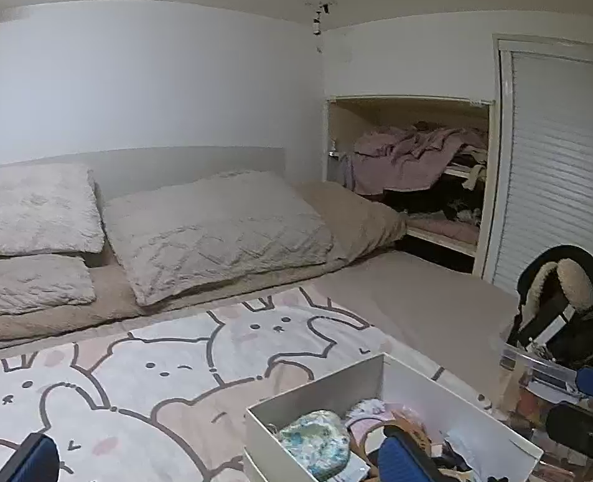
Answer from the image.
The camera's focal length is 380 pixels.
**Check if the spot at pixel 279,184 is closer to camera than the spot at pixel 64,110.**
no

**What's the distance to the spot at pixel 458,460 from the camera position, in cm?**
About 40.2 cm from the camera.

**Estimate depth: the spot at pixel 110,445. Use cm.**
That's 45.2 cm.

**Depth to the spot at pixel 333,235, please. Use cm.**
It's about 130.3 cm away.

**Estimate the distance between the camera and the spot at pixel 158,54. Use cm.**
That's 119.0 cm.

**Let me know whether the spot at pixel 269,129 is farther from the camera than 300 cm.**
no

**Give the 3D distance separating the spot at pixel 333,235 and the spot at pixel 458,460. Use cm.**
approx 94.8 cm

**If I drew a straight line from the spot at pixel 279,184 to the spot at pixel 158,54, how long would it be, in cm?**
It's about 64.3 cm.

